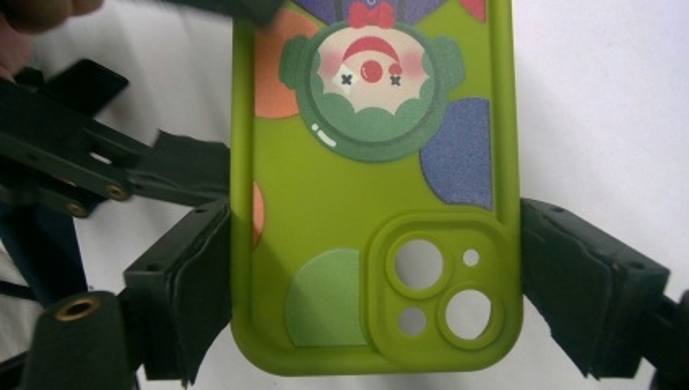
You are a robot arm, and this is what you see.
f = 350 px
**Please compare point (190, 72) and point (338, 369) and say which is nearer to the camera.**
Point (338, 369).

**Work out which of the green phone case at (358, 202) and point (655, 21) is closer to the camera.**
The green phone case at (358, 202).

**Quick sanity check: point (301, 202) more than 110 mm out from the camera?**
No.

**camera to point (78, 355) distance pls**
47 mm.

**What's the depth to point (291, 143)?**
81 mm.

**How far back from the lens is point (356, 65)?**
83 mm.

